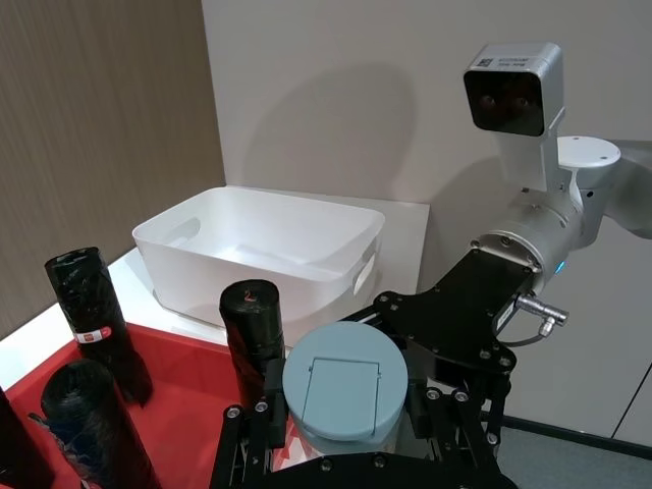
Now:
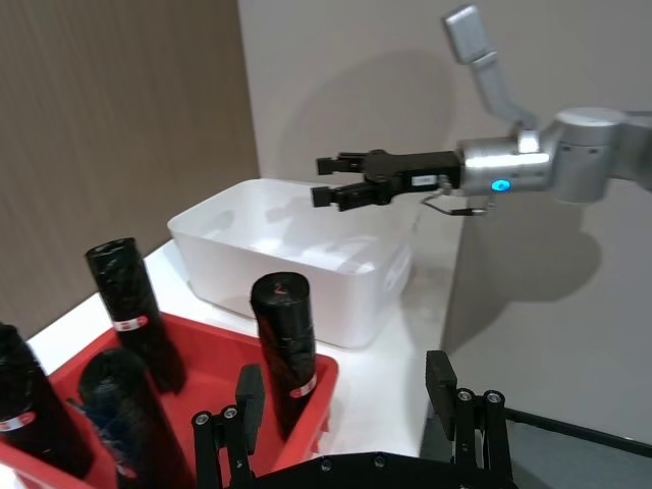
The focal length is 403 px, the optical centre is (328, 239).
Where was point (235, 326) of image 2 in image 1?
[202, 334]
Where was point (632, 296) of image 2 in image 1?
[582, 297]
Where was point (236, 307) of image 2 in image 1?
[203, 315]
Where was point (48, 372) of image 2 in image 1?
[1, 389]
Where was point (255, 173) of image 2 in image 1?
[221, 180]
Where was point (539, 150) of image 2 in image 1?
moved
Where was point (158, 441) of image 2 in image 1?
[126, 453]
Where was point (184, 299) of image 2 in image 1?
[149, 308]
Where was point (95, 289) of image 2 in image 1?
[54, 300]
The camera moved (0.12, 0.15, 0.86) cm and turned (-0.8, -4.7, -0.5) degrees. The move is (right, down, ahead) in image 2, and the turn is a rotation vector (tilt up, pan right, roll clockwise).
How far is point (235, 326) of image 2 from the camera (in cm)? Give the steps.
Match in image 1: (202, 334)
Lens distortion: small
Corrected for the turn = (202, 334) rotated by (0.8, 4.7, 0.5) degrees = (237, 325)
Disparity in x = 237 − 235 = 2 px, too small to triangulate
Estimated depth ≈ 52.5 cm
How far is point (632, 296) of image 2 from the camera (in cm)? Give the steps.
Match in image 1: (582, 297)
Lens distortion: small
Corrected for the turn = (582, 297) rotated by (0.8, 4.7, 0.5) degrees = (630, 297)
Disparity in x = 630 − 632 = -2 px, too small to triangulate
Estimated depth ≈ 85.6 cm
